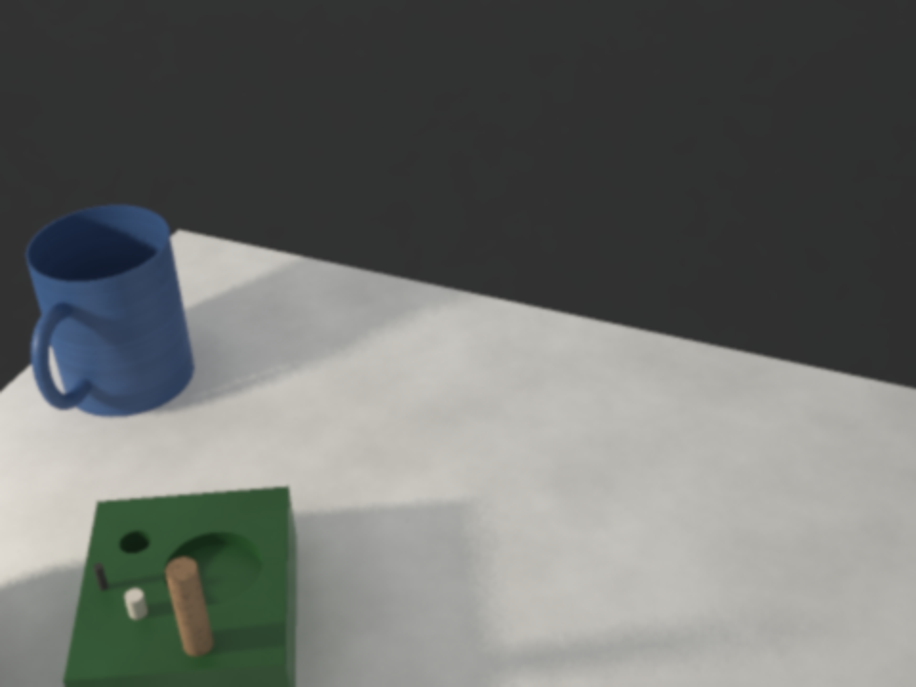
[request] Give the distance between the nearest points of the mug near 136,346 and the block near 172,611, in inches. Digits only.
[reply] 3.7
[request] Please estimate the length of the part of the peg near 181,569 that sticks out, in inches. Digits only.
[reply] 1.9
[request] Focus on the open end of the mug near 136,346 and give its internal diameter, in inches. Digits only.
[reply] 3.2
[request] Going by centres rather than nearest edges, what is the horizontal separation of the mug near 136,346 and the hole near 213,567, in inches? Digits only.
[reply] 8.8
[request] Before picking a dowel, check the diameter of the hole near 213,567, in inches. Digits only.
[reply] 1.9
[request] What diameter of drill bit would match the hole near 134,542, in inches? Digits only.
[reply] 0.6
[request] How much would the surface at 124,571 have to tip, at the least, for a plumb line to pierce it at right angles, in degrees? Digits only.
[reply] 0
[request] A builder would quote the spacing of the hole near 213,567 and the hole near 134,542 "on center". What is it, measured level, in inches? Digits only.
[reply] 1.8
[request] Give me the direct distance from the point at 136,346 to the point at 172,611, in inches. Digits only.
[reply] 8.0
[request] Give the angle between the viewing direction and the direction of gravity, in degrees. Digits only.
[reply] 53
